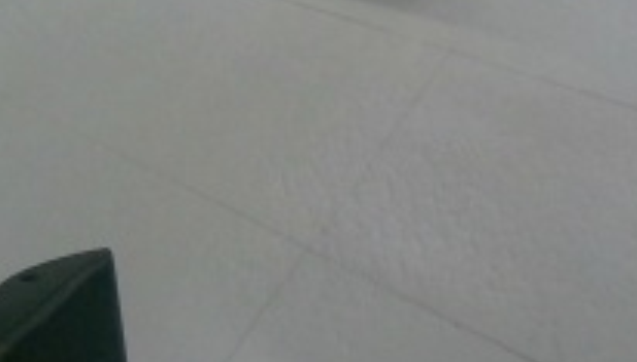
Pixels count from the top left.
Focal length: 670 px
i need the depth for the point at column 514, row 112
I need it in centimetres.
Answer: 22.5
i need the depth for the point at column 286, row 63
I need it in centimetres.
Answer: 26.8
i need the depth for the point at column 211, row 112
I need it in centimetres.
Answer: 26.3
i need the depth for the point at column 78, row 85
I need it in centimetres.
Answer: 29.3
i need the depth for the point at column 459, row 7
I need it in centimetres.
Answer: 26.0
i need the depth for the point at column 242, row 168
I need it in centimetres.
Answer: 24.3
